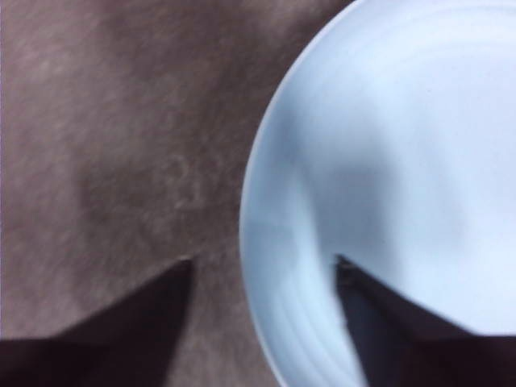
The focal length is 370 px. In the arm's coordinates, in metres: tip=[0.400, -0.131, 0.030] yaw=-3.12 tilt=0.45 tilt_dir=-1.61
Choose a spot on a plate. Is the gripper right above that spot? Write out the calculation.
Plate: pixel (386, 161)
Going straight down, the gripper lands at: (263, 266)
Offset right in the image: about 0.053 m
Offset up in the image: about 0.042 m
Image right, in the arm's axes = (cos(yaw), sin(yaw)) = (cos(-3.12), sin(-3.12)) = (-1.000, -0.022)
Image up, in the arm's axes = (-sin(yaw), cos(yaw)) = (0.022, -1.000)
Move = offset right * image right + offset up * image up = 0.053 * (-1.000, -0.022) + 0.042 * (0.022, -1.000) = (-0.052, -0.043) m
Target = tip + move = (0.400, -0.131) + (-0.052, -0.043) = (0.348, -0.174) m
Distance to move = sqrt((-0.052)^2 + (-0.043)^2) = 0.067 m
Lined up (within 0.02 m)? 0.067 >= 0.02, so no
